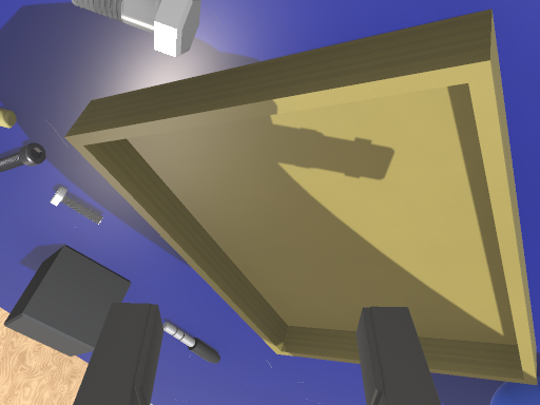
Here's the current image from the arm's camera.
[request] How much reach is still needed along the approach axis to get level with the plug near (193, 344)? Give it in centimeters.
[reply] About 13 centimeters.
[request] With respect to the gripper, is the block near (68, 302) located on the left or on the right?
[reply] That's left.
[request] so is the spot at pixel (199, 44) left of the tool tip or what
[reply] yes
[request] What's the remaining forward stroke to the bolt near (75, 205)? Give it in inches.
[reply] 4 inches more.
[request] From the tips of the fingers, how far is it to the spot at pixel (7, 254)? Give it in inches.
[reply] roughly 11 inches
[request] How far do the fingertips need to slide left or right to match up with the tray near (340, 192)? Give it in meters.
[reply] 0.03 meters right.
